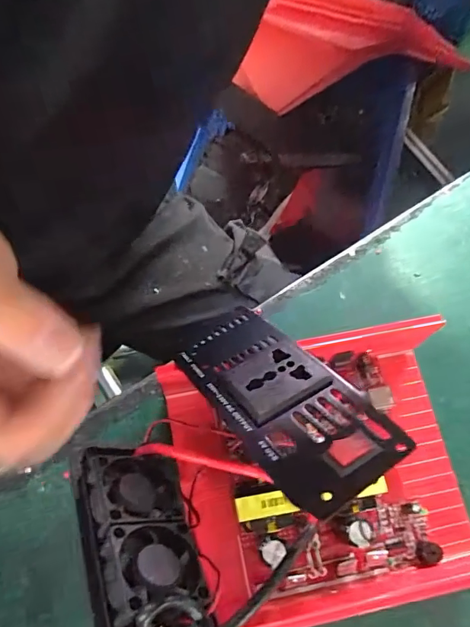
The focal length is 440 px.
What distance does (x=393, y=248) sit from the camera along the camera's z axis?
341 mm

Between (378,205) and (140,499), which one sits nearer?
(140,499)

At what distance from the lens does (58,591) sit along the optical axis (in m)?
0.239

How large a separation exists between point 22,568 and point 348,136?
1143 mm

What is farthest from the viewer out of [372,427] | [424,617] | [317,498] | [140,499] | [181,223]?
[181,223]

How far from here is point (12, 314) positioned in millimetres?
162

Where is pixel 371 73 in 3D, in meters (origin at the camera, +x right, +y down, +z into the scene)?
(0.308, -0.527, 1.093)

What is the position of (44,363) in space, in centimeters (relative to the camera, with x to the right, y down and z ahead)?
(-7.0, 1.9, 16.2)

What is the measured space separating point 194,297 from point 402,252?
222 millimetres

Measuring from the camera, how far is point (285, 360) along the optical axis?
0.727ft

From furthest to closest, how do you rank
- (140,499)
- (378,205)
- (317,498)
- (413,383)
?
(378,205)
(413,383)
(140,499)
(317,498)

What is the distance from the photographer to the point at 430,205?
0.357 metres

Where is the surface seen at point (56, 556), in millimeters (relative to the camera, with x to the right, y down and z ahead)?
(-107, 146, 246)

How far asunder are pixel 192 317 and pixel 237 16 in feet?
0.886

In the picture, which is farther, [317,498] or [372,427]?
[372,427]

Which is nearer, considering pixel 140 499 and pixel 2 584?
pixel 140 499

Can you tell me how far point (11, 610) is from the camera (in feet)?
0.762

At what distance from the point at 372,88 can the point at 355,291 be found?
93.8 centimetres

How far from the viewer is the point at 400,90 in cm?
100.3

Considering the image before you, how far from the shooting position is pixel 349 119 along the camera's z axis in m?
1.144

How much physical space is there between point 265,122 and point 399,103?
0.347 m

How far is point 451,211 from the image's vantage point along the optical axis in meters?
0.356
